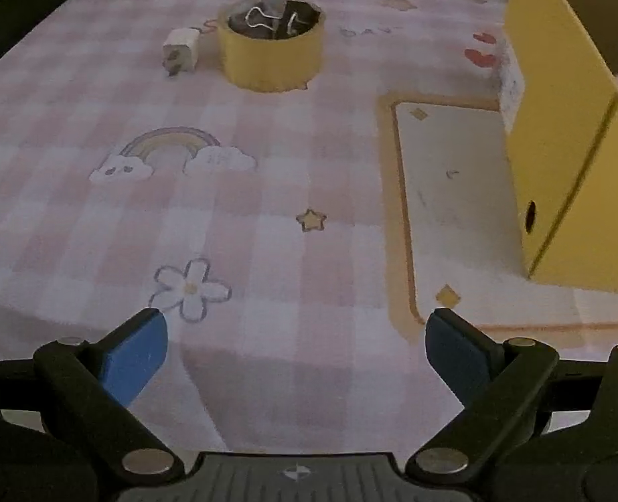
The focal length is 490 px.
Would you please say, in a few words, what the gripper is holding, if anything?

Nothing; it is empty.

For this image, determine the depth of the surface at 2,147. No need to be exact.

31 centimetres

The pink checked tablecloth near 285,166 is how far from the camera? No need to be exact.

31 centimetres

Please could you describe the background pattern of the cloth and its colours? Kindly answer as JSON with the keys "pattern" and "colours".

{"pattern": "checked", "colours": ["pink", "white"]}

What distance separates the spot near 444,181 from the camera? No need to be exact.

30 centimetres

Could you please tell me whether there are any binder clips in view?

Yes, there are binder clips in view.

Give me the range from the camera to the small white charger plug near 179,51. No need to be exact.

36 centimetres

